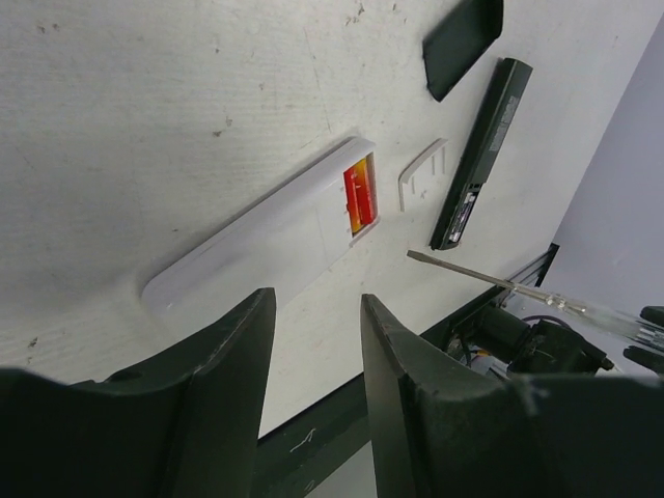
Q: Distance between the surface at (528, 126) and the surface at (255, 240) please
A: 32.4cm
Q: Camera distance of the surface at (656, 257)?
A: 66.1cm
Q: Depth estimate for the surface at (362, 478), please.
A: 49.8cm
